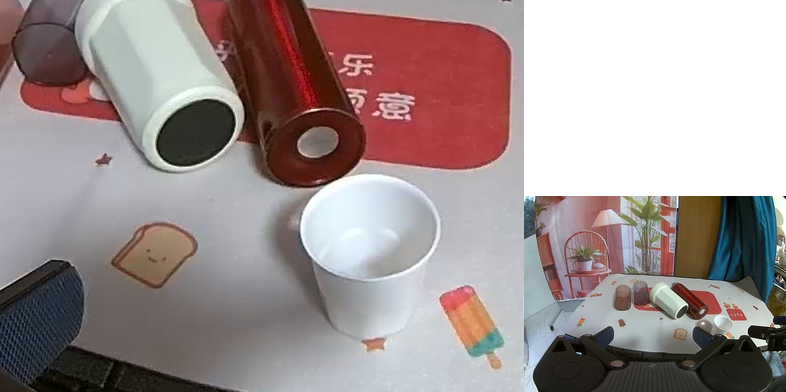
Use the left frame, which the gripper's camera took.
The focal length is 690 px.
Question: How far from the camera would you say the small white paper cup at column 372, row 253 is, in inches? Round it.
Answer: 14 inches

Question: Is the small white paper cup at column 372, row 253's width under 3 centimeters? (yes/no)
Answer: no

